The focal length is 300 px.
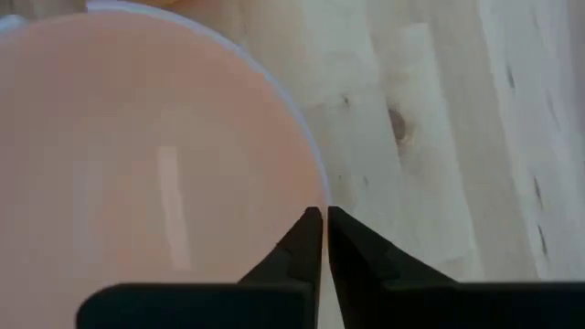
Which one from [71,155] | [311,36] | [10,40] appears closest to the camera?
[10,40]

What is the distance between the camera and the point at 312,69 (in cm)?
21.4

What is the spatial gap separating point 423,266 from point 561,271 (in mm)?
261

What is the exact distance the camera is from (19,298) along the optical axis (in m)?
0.148

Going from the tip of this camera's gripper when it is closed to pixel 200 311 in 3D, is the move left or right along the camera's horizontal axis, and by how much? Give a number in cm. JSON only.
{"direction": "left", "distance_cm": 2.2}

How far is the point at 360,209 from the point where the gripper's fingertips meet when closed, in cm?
11.8

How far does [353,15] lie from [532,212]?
0.207m

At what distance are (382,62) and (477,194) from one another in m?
0.125

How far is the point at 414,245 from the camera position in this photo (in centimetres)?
22.4

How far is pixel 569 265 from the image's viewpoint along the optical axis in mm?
235

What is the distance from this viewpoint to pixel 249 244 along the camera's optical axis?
0.531ft

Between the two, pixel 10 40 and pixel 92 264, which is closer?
pixel 10 40

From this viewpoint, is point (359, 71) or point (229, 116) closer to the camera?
point (229, 116)

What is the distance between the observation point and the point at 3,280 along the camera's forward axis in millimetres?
145

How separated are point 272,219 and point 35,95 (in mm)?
125

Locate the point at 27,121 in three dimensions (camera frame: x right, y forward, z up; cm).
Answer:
(-12.5, 13.8, 2.1)

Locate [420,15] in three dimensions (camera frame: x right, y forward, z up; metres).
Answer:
(0.095, 0.220, 0.113)

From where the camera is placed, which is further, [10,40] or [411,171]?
[411,171]

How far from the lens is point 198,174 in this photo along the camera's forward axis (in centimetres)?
16.7

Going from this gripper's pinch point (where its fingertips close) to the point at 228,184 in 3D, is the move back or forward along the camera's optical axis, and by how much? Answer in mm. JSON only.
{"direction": "forward", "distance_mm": 55}

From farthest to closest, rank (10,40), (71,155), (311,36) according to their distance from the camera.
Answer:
(311,36), (71,155), (10,40)

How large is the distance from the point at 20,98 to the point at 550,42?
344 mm

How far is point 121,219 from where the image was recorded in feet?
0.545

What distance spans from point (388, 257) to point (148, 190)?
0.146 meters

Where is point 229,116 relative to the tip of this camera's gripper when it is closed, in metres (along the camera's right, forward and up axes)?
(-0.043, 0.039, 0.044)

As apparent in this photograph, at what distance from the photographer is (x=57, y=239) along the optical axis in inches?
6.09

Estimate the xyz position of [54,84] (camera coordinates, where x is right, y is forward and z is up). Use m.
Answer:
(-0.110, 0.135, 0.038)
